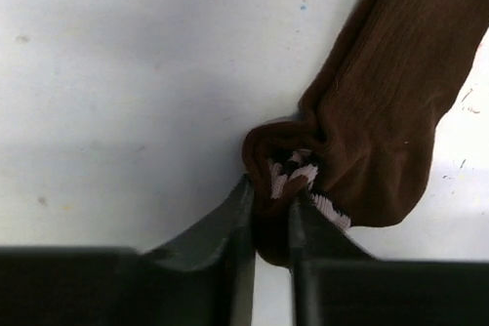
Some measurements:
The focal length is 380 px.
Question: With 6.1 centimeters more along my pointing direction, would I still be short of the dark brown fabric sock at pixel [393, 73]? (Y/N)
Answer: N

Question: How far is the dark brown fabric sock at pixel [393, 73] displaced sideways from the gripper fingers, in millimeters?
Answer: right by 49 millimeters

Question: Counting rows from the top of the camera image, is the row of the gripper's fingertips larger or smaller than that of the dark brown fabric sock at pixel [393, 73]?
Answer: larger

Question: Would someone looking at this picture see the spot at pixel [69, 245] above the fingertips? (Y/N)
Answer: N

